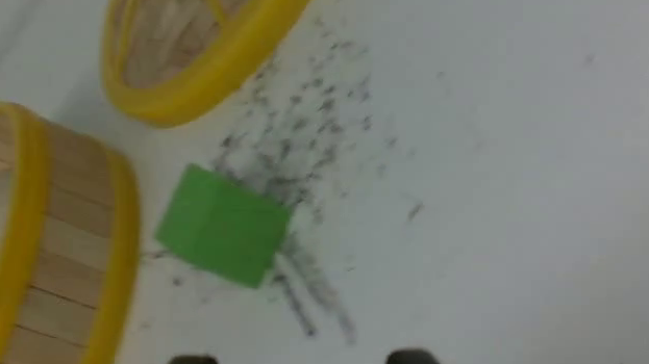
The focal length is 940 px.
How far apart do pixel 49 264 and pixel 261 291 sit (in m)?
0.117

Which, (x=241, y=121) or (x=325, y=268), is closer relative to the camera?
(x=325, y=268)

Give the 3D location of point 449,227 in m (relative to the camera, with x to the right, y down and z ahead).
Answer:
(0.039, 0.014, 0.303)

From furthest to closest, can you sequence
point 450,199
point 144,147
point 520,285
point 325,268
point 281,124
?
point 144,147 → point 281,124 → point 325,268 → point 450,199 → point 520,285

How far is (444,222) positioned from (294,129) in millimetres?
110

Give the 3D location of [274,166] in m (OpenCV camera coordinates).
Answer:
(-0.021, -0.006, 0.397)

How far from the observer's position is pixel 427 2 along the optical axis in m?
0.361

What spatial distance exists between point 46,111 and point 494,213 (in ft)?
1.474

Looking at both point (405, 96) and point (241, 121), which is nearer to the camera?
point (405, 96)

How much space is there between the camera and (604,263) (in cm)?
25.5

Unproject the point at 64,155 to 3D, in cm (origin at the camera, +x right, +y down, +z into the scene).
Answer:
(-13.2, -1.3, 47.0)

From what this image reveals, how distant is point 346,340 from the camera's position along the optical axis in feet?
1.052

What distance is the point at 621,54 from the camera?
27.9cm

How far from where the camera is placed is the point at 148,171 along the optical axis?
49.1 cm

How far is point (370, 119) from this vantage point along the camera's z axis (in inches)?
14.13

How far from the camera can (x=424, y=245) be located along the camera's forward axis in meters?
0.309

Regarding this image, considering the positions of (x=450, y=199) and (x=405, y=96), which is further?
(x=405, y=96)

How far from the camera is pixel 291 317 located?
1.143ft

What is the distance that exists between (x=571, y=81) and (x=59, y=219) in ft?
0.829

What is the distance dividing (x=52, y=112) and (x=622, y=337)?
1.613ft

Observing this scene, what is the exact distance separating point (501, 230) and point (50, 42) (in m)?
0.520

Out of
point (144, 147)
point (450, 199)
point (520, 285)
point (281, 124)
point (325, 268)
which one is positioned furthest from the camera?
point (144, 147)

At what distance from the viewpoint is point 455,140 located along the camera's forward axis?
0.318 metres
